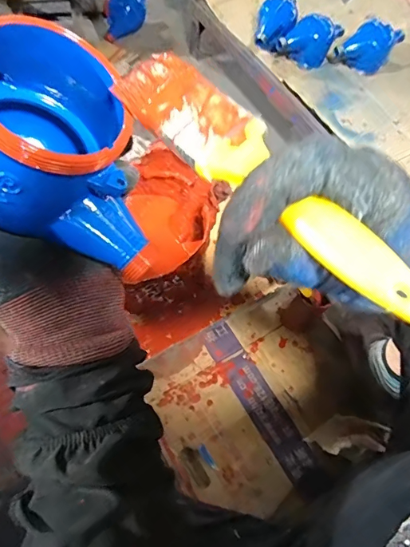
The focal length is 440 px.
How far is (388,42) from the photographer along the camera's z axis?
993 mm

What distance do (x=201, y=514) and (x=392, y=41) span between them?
3.364 feet

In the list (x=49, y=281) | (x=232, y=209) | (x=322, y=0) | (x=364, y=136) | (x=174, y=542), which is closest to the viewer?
(x=232, y=209)

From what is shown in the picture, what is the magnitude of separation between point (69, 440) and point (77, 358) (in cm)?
4.3

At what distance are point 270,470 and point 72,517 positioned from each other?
1.898ft

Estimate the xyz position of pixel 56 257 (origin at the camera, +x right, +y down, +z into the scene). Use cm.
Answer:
(-8.3, -0.8, 24.5)

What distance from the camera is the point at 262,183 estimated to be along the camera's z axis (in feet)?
0.57

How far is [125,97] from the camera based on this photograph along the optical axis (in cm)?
22.4

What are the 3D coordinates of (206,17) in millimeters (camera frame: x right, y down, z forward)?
(3, -599, 1098)

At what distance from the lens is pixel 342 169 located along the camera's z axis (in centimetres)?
17.3

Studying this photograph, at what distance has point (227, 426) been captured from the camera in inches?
29.97

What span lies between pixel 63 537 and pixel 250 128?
217 mm

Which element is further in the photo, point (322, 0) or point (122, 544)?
point (322, 0)

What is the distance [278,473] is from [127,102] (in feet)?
2.22

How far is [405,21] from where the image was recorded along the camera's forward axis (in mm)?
1138

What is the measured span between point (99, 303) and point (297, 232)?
0.12 meters

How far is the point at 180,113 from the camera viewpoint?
0.21 meters

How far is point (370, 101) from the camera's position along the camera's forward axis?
3.288 ft

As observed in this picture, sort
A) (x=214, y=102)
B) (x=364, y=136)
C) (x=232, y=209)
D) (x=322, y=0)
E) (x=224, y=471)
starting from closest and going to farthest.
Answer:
(x=232, y=209) < (x=214, y=102) < (x=224, y=471) < (x=364, y=136) < (x=322, y=0)

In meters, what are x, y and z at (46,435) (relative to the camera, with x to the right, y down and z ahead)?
(-0.086, 0.089, 0.233)

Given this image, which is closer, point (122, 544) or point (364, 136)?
point (122, 544)

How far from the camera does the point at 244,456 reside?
739 mm

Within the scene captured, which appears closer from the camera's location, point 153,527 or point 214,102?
point 214,102
